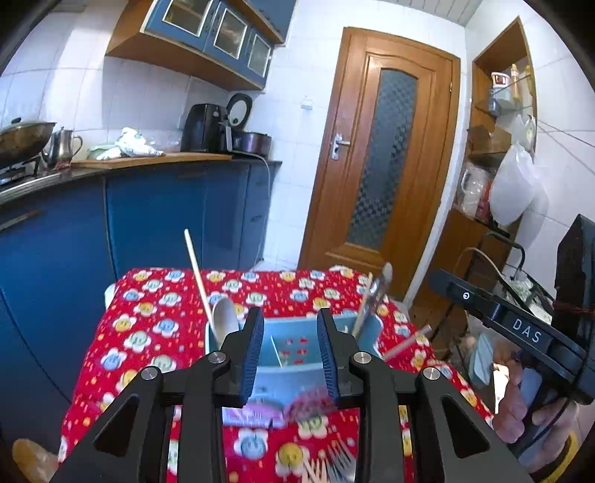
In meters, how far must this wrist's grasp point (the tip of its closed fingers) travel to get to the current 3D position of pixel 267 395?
0.11

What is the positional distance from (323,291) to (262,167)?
1.05 metres

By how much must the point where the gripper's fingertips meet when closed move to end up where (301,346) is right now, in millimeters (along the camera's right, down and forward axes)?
(10, 70, 115)

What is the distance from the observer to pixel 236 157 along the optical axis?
1.03 meters

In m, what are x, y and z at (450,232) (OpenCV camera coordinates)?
(0.944, -0.130, 1.133)

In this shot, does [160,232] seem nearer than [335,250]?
Yes

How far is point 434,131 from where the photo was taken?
112.4 centimetres

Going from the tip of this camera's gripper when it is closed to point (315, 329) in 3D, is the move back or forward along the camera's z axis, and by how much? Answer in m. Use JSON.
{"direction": "forward", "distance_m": 0.113}

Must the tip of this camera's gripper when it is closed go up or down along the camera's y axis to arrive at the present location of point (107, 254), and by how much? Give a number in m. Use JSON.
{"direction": "up", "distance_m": 0.036}

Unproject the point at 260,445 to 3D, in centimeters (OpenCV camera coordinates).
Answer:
(-3.3, 19.9, 17.6)

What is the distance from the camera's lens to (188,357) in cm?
26.4

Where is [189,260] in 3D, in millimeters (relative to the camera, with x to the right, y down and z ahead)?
(-440, 24, 912)

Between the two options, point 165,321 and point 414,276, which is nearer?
point 165,321

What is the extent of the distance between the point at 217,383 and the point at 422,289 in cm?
158.6

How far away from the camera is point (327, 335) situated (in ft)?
0.31

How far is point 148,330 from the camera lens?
0.918 feet

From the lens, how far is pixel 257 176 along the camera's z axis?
1.28 meters

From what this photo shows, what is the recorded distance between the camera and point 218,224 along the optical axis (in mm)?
1060

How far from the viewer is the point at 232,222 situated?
1.20 meters

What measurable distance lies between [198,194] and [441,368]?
0.94 metres

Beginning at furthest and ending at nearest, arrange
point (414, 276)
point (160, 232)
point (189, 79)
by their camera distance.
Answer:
1. point (414, 276)
2. point (189, 79)
3. point (160, 232)

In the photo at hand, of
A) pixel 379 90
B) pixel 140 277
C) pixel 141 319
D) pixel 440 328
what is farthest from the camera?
pixel 379 90

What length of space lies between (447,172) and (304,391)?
1.57m

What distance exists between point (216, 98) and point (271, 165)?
0.67m

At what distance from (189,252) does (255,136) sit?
128.5cm

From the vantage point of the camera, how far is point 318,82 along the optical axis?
1228 mm

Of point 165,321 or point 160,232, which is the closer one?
point 165,321
